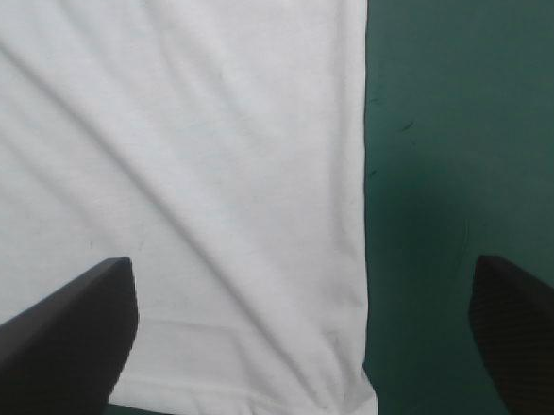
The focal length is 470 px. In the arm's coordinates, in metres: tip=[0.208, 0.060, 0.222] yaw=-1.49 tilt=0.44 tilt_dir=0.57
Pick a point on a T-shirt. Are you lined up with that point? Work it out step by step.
T-shirt: at (179, 101)
Spot straight below the gripper: (351, 230)
Offset right in the image ~ -0.103 m
Offset up in the image ~ 0.074 m
Image right, in the arm's axes = (cos(yaw), sin(yaw)) = (cos(-1.49), sin(-1.49)) = (0.081, -0.997)
Image up, in the arm's axes = (-sin(yaw), cos(yaw)) = (0.997, 0.081)
Move = offset right * image right + offset up * image up = -0.103 * (0.081, -0.997) + 0.074 * (0.997, 0.081) = (0.065, 0.109) m
New position = tip + move = (0.208, 0.060) + (0.065, 0.109) = (0.273, 0.169) m
Length of the move = sqrt(0.065**2 + 0.109**2) = 0.127 m
Lined up (within 0.02 m)? 0.127 >= 0.02, so no
